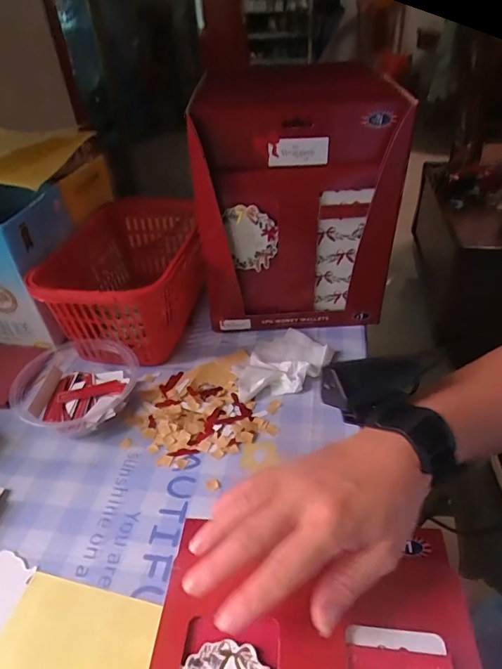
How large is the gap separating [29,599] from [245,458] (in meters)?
0.19

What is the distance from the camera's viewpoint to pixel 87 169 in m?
0.53

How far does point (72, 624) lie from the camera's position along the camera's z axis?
292 mm

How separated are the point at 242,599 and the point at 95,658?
4.55 inches

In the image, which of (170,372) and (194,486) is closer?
(194,486)

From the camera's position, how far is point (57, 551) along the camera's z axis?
1.093ft

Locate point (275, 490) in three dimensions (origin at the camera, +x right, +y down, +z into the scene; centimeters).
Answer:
(1.6, 9.8, 27.4)

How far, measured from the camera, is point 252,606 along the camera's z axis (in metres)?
0.24

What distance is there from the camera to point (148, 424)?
423 mm

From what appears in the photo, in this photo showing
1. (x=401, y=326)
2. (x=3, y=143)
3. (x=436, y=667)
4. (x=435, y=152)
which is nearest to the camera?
(x=436, y=667)

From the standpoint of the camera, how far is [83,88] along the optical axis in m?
1.48

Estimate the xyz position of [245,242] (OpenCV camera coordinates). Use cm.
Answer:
(-0.6, -9.5, 45.2)

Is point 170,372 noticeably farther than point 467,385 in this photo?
Yes

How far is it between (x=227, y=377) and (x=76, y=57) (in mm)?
1413

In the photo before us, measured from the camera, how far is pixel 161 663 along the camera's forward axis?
27.0 centimetres

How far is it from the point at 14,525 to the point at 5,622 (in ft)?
0.24

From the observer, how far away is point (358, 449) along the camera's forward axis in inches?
11.07

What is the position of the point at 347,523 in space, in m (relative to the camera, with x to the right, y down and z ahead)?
(0.054, 0.107, 0.246)

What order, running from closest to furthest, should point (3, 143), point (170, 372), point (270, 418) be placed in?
point (270, 418), point (170, 372), point (3, 143)

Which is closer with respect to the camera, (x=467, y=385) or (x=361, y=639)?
(x=361, y=639)

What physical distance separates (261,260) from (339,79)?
0.691ft

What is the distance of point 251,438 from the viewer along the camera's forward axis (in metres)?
0.40

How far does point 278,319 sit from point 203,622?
31.6 centimetres
